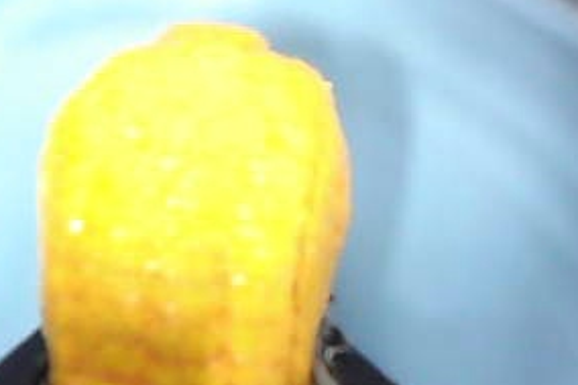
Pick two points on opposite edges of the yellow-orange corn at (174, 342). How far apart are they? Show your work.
True span ~ 3.3 cm
Edges: (45, 342), (316, 342)
Apparent span = 316 - 45 = 271 px
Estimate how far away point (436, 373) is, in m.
0.139
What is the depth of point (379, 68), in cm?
14.7
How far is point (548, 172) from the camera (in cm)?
13.8
